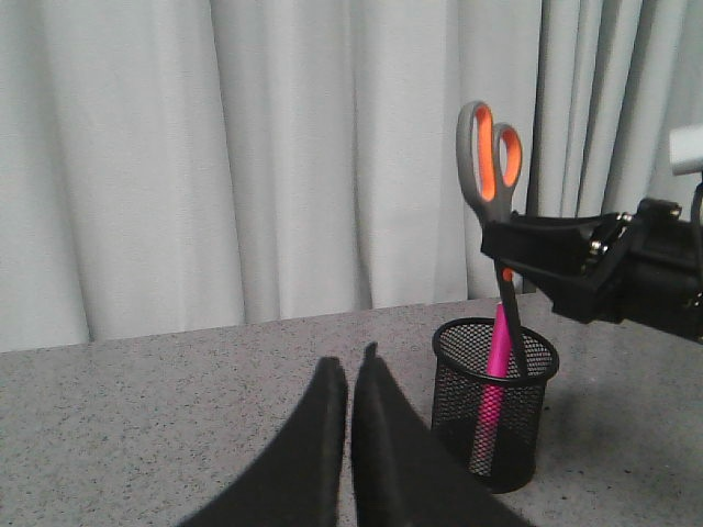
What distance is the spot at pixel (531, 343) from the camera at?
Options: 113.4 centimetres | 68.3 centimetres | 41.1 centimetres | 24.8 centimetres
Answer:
41.1 centimetres
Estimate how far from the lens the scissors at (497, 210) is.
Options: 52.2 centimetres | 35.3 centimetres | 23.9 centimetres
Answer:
35.3 centimetres
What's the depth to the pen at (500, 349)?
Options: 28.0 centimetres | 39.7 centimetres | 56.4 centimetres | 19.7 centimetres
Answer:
39.7 centimetres
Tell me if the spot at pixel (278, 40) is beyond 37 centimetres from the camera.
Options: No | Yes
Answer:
Yes
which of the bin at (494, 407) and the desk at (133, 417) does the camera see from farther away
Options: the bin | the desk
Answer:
the desk
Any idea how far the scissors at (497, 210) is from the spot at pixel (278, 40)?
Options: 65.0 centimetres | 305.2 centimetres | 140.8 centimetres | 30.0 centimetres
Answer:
30.0 centimetres
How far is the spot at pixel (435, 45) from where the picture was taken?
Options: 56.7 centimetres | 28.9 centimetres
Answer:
56.7 centimetres
